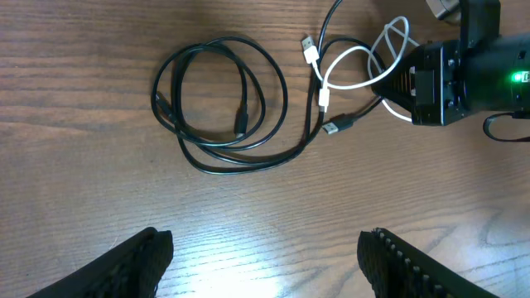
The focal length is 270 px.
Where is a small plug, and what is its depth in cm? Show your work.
Position in the image: (242, 116)
Edges: (239, 137), (244, 103)
Size in the image = √((244 - 239)² + (137 - 103)²) = 34 px
Physical size ≈ 3.5 cm
Depth = focal length × physical size / size in the image = 270 × 3.5 / 34 = 27.8 cm
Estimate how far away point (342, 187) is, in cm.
30.7
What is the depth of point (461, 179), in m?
0.358
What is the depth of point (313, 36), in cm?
30.3
